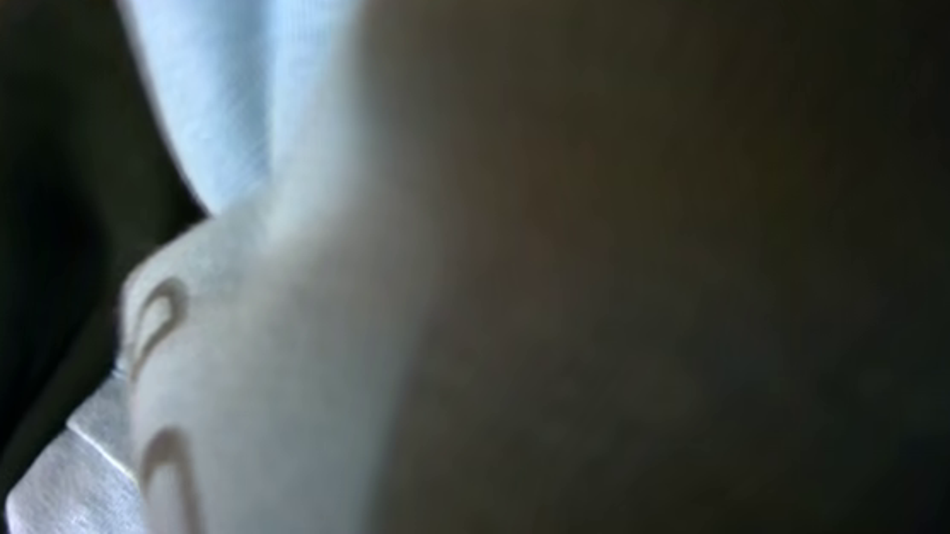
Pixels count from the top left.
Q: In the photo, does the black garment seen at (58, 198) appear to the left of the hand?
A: yes
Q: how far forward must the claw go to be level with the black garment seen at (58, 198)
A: Still 3.0 in.
